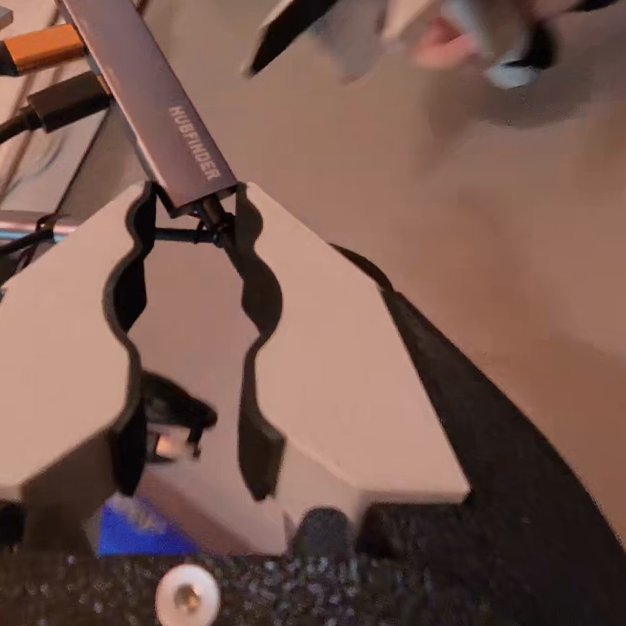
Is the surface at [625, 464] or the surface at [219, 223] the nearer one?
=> surface at [219, 223]
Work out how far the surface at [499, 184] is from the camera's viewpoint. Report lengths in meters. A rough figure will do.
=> 0.34
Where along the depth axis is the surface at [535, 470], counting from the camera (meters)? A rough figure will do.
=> 0.08
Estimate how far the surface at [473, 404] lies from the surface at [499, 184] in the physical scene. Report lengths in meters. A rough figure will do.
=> 0.29
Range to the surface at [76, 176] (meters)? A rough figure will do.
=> 0.49
